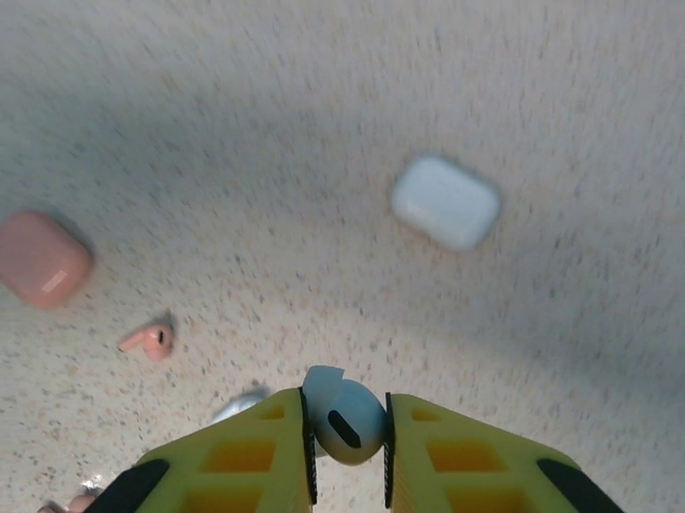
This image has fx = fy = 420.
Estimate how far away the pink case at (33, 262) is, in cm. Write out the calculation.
True size ≈ 4.4 cm
Edge pixels: (11, 288), (63, 229)
Size in the image = sqrt((63 - 11)^2 + (288 - 229)^2) = 79 px
Distance = focal length * true size / size in the image = 420 * 4.4 / 79 = 23.4 cm
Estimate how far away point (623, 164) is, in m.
0.264
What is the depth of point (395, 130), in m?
0.274
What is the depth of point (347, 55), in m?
0.289
